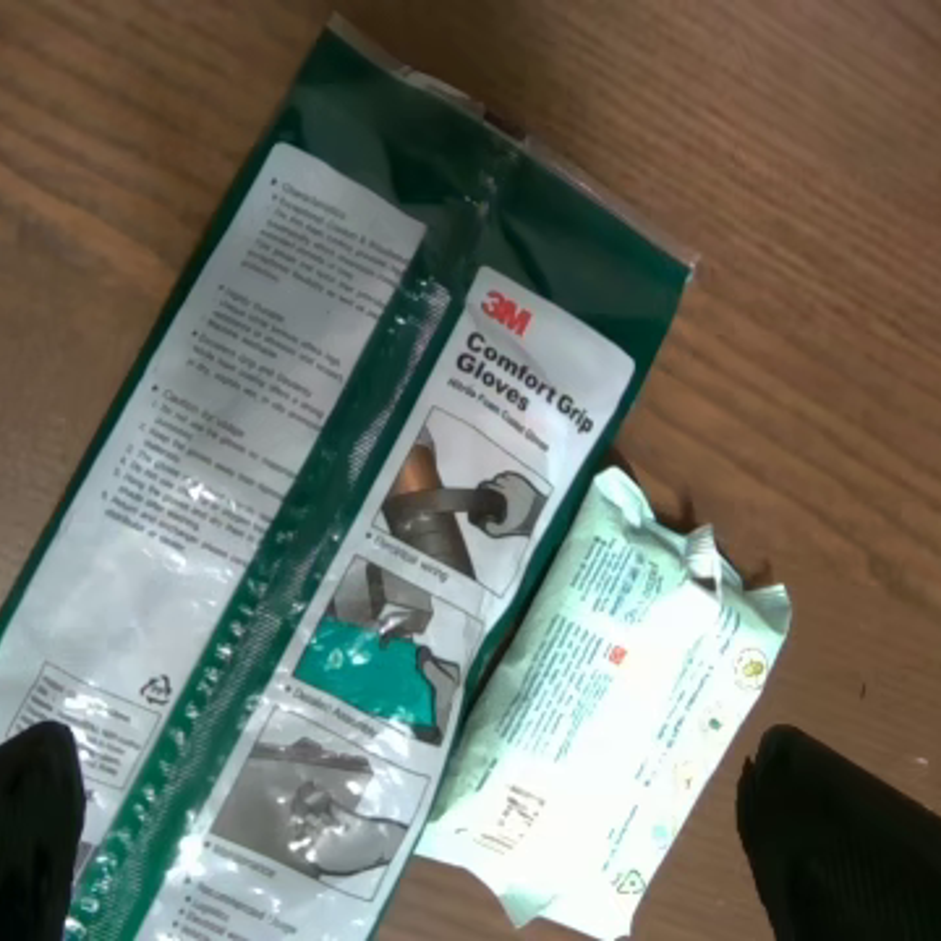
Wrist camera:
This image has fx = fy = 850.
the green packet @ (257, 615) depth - 23.7 cm
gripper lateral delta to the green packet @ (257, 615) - left 4.1 cm
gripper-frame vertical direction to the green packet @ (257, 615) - down
